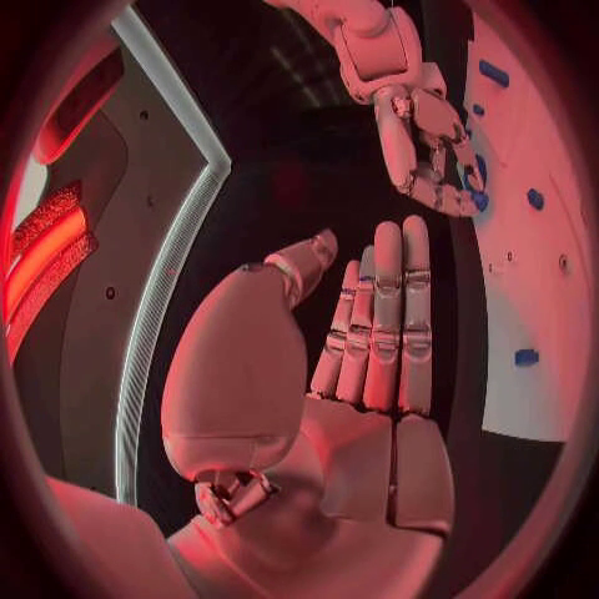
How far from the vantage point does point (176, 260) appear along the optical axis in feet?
4.232

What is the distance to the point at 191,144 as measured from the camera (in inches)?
47.56
